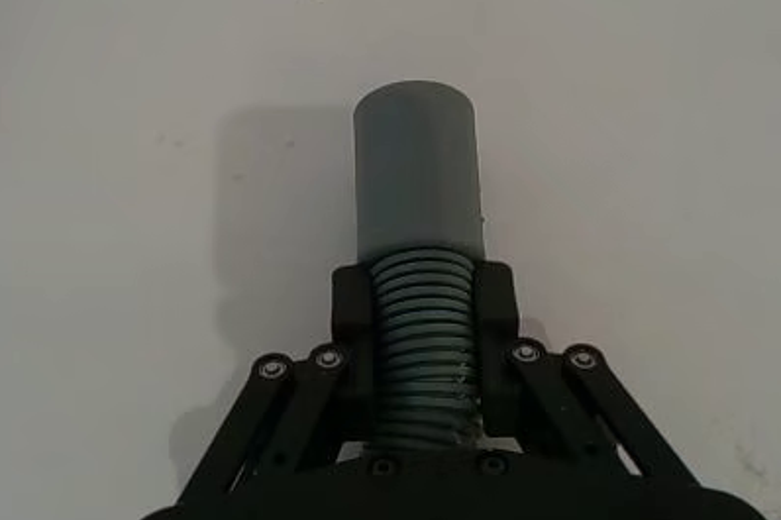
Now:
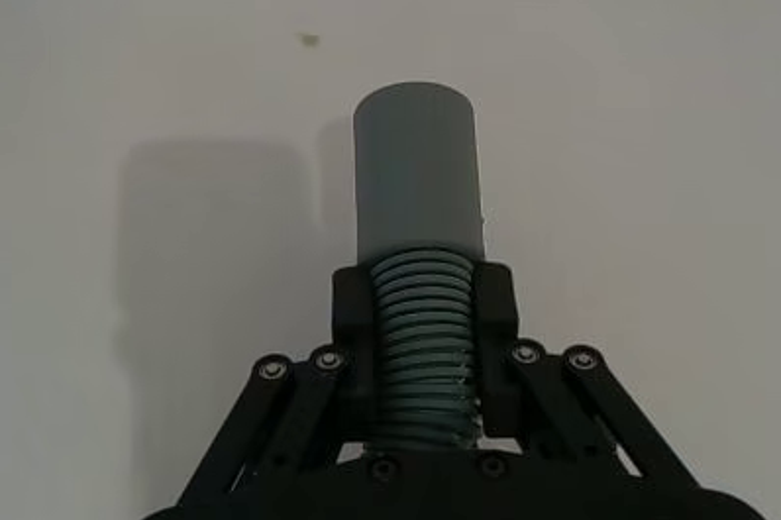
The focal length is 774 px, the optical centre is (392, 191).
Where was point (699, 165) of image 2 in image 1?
[757, 43]
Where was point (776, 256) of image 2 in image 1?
out of view
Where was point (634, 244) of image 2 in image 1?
[689, 146]
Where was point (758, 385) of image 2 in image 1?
out of view
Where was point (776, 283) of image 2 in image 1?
out of view
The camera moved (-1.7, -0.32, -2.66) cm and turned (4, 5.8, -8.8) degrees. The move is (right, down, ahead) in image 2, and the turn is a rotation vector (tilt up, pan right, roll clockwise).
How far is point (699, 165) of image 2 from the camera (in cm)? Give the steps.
Match in image 1: (757, 43)
Lens distortion: small
Without the rotation = (757, 43) rotated by (-4, -5.8, 8.8) degrees = (676, 152)
Parallax in x = 676 - 699 = -23 px
Pixels from centre = 676 - 392 = 284 px
Depth = (focal length * move right - pixels from centre * move ahead) / parallax = (774 * (-1.7) - 284 * (-2.66)) / (-23) = (-1315.8 - (-755.44)) / (-23) = -560.36 / (-23) = 24.4 cm
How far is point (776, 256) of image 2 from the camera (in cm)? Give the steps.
Match in image 1: out of view, so can't triangulate
Estimated depth: about 23.4 cm
